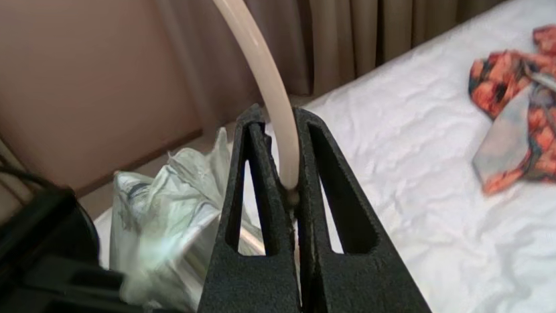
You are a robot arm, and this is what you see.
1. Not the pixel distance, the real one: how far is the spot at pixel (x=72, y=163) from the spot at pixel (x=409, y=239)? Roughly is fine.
152 centimeters
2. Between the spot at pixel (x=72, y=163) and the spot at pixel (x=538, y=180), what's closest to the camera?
the spot at pixel (x=538, y=180)
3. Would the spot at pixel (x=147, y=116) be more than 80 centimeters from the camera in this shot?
yep
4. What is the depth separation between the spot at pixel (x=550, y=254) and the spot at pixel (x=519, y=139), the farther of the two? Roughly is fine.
12 centimeters
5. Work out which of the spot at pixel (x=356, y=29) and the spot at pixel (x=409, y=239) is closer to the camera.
the spot at pixel (x=409, y=239)
